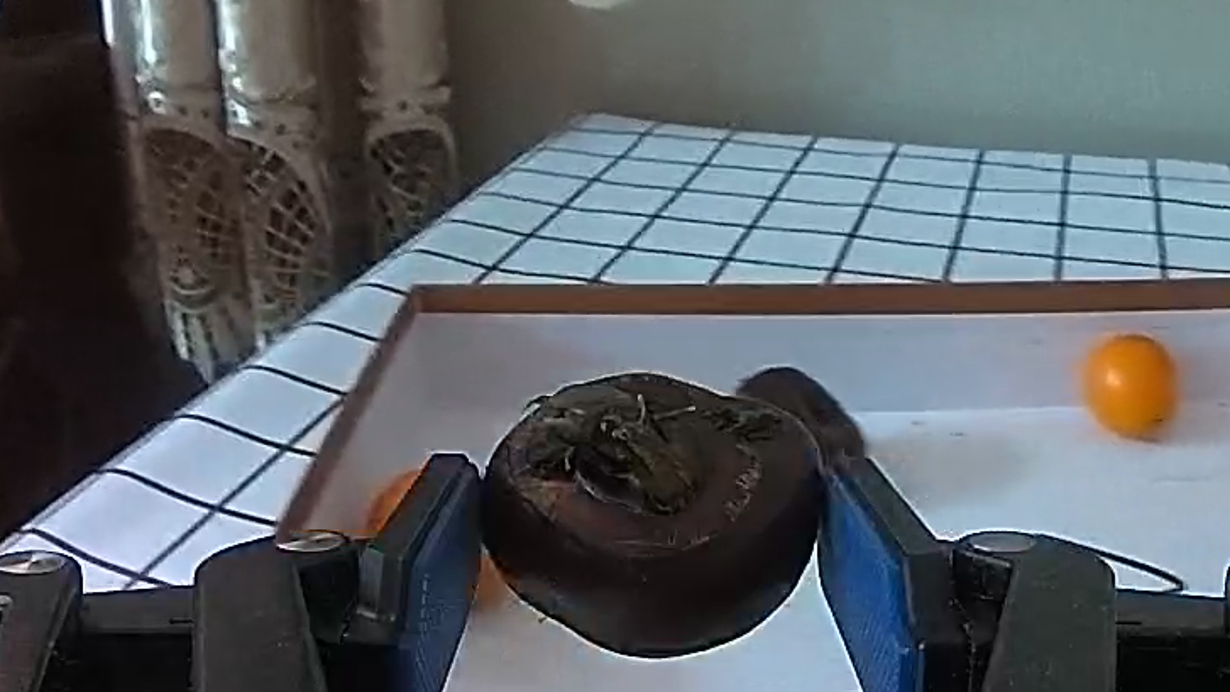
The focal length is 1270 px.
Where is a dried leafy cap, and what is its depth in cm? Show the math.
Location: (650, 510)
Edge pixels: (486, 475), (811, 557)
Size in the image = sqrt((811 - 486)^2 + (557 - 475)^2) = 335 px
Physical size: about 3.7 cm
Depth = focal length * physical size / size in the image = 1270 * 3.7 / 335 = 14.0 cm
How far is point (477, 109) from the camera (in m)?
0.824
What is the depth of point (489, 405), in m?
0.419
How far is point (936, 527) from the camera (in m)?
0.352
